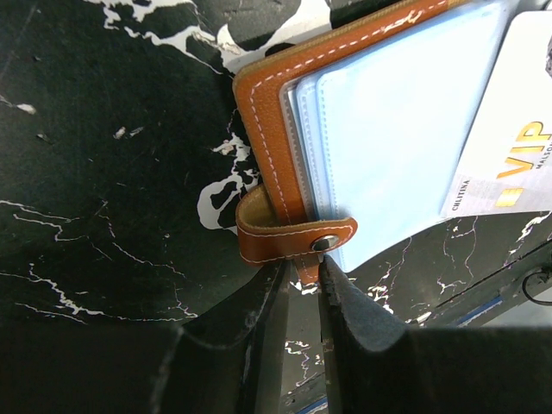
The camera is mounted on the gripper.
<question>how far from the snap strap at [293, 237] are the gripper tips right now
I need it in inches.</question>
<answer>1.3</answer>
